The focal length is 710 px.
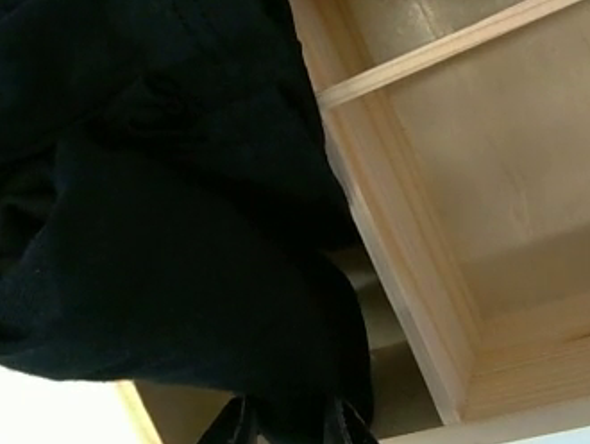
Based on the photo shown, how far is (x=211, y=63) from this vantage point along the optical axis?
115 millimetres

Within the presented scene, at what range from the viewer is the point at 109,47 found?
0.369 feet

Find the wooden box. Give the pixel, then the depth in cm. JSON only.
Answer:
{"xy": [565, 310], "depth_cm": 16.6}

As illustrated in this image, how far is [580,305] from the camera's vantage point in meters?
0.17

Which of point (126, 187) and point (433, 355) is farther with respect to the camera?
point (433, 355)

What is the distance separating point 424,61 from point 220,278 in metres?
0.05

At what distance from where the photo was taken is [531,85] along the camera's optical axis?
0.522 ft

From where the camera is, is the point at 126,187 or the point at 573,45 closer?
the point at 126,187

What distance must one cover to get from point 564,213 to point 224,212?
0.292ft

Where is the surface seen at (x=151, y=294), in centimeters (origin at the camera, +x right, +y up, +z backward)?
(-2.2, -1.1, -10.7)

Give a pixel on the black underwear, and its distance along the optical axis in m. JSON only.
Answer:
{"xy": [120, 203], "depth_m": 0.108}

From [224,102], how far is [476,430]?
7.9cm

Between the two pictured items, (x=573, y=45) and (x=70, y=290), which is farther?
(x=573, y=45)

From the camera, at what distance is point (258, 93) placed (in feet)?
0.39

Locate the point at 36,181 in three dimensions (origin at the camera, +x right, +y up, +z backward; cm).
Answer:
(-4.2, 0.7, -11.4)

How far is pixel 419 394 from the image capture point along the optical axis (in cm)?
15.6

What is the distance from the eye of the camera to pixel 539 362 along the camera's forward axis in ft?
0.49

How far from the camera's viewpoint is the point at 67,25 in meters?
0.11

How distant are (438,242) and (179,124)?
0.07 meters
